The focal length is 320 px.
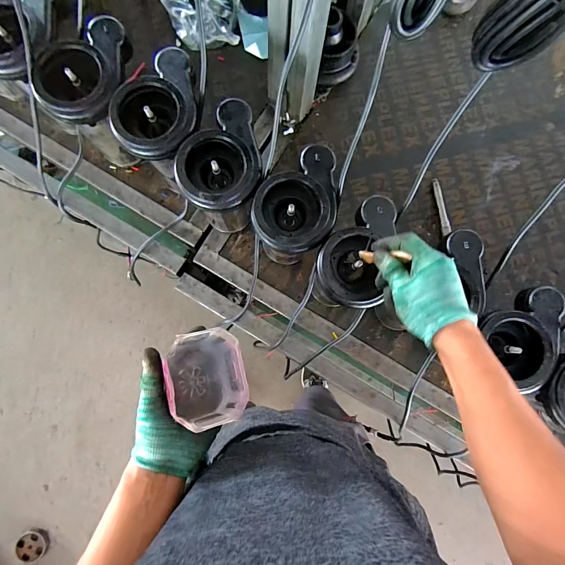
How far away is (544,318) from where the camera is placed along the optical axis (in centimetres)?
44.9

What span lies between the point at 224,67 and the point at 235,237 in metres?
0.37

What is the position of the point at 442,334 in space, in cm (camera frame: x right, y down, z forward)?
(17.1, 5.6, 33.5)

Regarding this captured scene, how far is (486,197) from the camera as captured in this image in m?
0.66

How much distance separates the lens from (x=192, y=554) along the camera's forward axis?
23.6 cm

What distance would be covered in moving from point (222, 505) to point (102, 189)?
0.60 metres

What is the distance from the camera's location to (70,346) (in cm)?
137.1

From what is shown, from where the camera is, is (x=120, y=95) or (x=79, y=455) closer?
(x=120, y=95)

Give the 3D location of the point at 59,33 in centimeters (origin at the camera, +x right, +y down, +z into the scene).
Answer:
(-35.3, -39.4, 53.5)

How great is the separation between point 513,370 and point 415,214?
13.36 inches

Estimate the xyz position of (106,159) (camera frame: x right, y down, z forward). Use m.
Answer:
(-0.349, -0.243, 0.655)

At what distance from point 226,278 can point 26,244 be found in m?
1.37

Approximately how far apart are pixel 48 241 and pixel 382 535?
1.75 meters

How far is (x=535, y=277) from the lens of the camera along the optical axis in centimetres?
63.6

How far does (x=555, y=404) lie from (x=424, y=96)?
65.6cm

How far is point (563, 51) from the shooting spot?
705mm

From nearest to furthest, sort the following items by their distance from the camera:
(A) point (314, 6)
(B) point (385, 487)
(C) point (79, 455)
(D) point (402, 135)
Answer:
(B) point (385, 487) → (A) point (314, 6) → (D) point (402, 135) → (C) point (79, 455)

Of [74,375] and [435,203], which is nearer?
[435,203]

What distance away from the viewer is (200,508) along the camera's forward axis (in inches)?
11.60

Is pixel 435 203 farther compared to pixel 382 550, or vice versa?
pixel 435 203

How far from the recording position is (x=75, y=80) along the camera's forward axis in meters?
0.50

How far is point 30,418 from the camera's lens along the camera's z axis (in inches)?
51.11

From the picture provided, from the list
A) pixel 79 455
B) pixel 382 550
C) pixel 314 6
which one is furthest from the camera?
pixel 79 455
